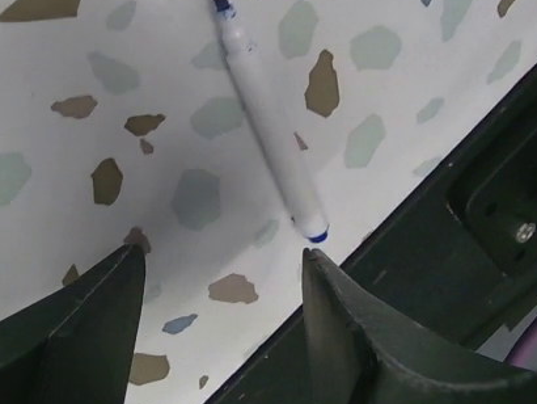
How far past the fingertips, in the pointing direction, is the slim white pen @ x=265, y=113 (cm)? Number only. 3.0
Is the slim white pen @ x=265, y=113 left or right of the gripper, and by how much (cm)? 1.3 to the right
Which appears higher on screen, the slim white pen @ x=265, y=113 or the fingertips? the slim white pen @ x=265, y=113
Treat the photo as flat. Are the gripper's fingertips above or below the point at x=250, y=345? above
